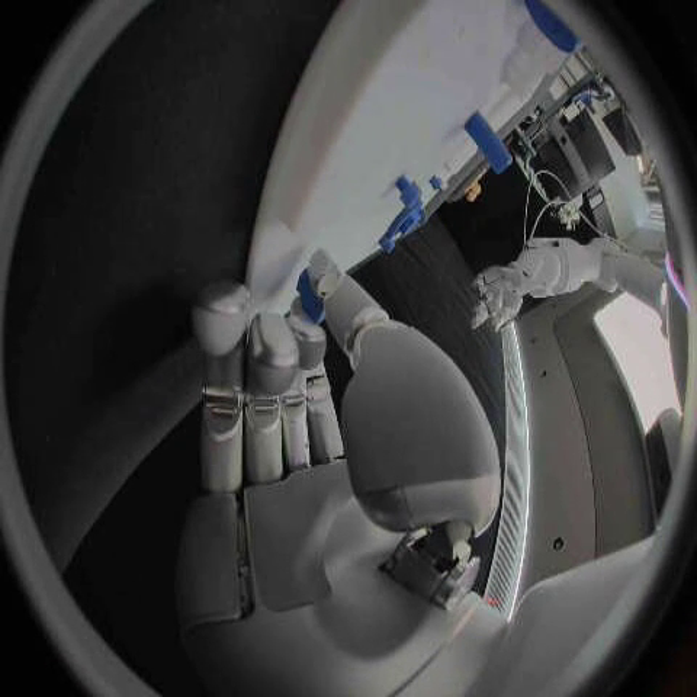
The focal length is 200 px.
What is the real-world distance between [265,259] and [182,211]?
5.3 centimetres

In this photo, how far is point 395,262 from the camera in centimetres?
127.3

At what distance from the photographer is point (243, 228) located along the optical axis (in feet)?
0.220

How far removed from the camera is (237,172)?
45mm

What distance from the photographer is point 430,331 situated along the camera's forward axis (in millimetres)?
1219

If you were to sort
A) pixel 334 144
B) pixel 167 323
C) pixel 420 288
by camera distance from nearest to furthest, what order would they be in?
pixel 334 144 < pixel 167 323 < pixel 420 288

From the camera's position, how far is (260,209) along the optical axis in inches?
2.51

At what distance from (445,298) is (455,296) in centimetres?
23.2

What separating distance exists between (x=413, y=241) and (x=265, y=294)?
1.687 meters

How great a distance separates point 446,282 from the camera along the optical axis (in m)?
1.621

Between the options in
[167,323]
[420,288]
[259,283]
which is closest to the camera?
[167,323]

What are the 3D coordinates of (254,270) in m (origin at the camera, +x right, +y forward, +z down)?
(-0.045, 0.091, -0.032)

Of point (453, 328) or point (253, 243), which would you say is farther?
point (453, 328)

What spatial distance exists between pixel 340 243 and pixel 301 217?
10.9 centimetres

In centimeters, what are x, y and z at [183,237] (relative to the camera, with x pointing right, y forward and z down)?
(-5.0, 4.6, -2.8)

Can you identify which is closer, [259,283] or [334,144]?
[334,144]

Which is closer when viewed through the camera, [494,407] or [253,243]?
[253,243]

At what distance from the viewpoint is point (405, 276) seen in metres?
1.279

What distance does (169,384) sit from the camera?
9.8 cm

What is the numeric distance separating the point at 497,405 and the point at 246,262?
7.002 ft

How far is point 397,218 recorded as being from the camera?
235 millimetres

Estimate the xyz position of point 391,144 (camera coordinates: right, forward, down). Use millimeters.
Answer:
(19, 61, -65)
